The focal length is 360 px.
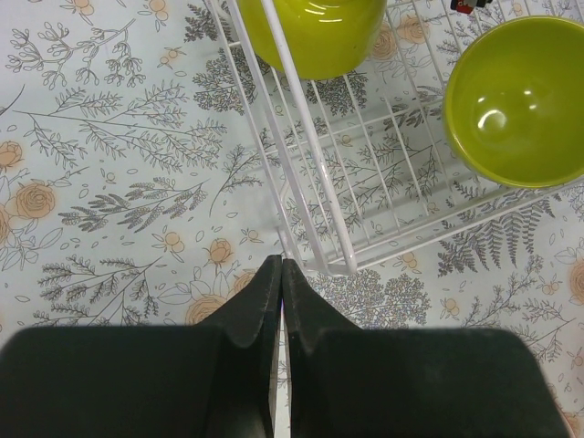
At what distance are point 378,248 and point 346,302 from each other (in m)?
0.055

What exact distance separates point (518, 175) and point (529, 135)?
4.5cm

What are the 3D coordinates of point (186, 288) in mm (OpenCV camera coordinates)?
(-78, 52, 282)

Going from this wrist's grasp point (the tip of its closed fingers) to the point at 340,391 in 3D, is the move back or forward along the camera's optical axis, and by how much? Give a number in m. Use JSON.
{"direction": "back", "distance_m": 0.118}

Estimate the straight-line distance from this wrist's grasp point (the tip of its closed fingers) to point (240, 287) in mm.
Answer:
149

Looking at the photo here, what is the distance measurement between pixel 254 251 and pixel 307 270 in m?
0.048

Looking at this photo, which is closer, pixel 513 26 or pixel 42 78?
pixel 513 26

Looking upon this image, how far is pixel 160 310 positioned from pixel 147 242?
0.178 feet

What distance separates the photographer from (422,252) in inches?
12.67

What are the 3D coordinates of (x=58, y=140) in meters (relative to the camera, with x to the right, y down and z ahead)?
(-0.174, -0.063, 0.272)

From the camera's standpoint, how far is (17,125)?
268mm

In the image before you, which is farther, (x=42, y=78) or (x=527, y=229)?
(x=527, y=229)

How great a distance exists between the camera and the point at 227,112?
29.8 cm

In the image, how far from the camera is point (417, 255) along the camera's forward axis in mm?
321

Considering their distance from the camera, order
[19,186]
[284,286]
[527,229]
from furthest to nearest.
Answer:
[527,229] → [19,186] → [284,286]

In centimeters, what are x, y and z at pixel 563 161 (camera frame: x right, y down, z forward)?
(18.7, -4.1, 23.7)

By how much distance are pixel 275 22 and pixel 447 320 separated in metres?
0.285

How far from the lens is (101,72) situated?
281mm

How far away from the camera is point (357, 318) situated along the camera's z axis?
306 millimetres

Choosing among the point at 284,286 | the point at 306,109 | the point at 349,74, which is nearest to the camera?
the point at 284,286

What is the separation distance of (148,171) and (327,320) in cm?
24.0

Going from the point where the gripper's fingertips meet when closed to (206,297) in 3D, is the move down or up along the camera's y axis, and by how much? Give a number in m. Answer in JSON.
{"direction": "down", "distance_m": 0.041}

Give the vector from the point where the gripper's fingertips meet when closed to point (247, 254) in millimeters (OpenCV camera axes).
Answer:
(-29, 8, 143)

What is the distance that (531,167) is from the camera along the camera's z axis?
245mm

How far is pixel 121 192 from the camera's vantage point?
10.95 inches

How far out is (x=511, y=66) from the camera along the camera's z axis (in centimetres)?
25.6
